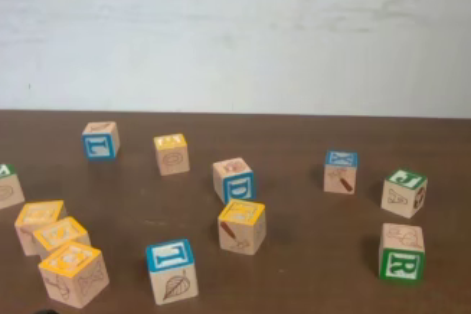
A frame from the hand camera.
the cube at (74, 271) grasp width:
4.6 centimetres.
